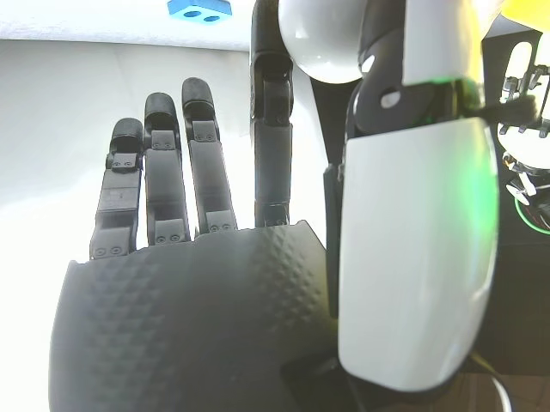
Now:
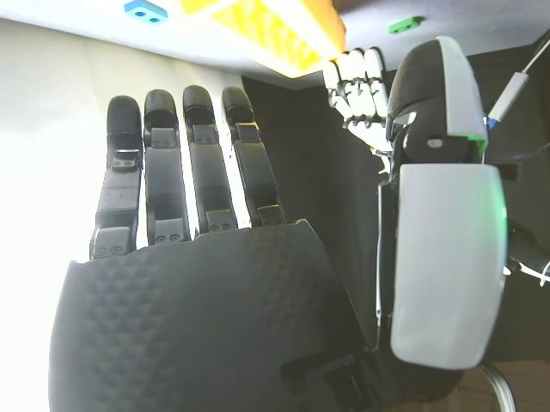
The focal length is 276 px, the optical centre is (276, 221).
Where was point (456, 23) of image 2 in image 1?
out of view
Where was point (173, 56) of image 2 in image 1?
[226, 51]
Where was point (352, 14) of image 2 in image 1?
out of view
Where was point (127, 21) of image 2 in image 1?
[172, 23]
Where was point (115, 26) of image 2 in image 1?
[156, 29]
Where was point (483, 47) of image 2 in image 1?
out of view
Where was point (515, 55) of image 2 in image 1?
out of view
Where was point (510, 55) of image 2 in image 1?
out of view
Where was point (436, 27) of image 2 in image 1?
out of view
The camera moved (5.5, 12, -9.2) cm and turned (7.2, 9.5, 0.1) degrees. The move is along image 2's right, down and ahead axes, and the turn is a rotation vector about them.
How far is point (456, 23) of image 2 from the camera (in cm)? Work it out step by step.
Same point in image 1: out of view, so can't triangulate
Estimated depth ≈ 52.8 cm
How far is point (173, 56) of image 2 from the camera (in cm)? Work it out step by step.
Same point in image 1: (226, 51)
Lens distortion: too large to triangulate
Estimated depth ≈ 58.6 cm
